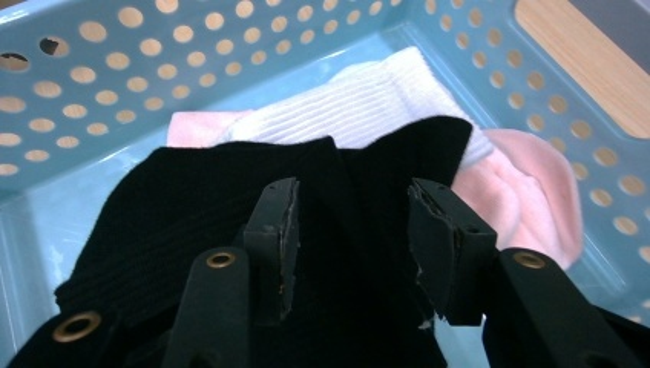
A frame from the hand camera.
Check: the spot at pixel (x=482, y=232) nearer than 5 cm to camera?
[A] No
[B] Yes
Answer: A
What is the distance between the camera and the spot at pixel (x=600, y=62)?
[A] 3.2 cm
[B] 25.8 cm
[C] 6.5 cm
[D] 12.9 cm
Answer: D
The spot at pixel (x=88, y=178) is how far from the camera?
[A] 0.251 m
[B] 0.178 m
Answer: B
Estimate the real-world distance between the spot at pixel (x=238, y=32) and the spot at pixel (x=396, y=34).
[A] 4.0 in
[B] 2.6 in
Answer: A
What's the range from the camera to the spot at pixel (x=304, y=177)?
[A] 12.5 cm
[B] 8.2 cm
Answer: A
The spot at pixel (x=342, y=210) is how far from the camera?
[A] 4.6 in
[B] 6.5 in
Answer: A
